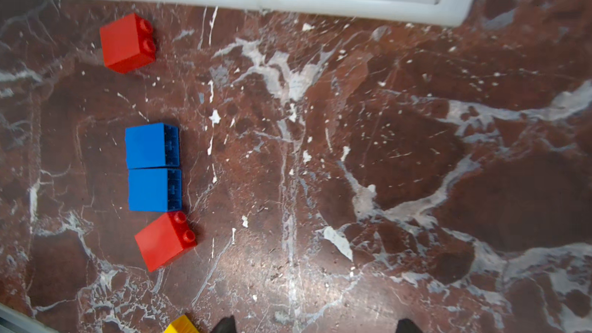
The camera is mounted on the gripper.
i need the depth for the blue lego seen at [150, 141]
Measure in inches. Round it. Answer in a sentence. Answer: The camera sees the blue lego seen at [150, 141] at a depth of 8 inches.
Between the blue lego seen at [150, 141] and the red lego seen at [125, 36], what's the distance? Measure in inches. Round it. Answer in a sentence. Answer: The straight-line distance between the blue lego seen at [150, 141] and the red lego seen at [125, 36] is 3 inches.
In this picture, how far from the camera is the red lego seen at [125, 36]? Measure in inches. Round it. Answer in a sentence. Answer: From where the picture was taken, the red lego seen at [125, 36] is about 8 inches away.
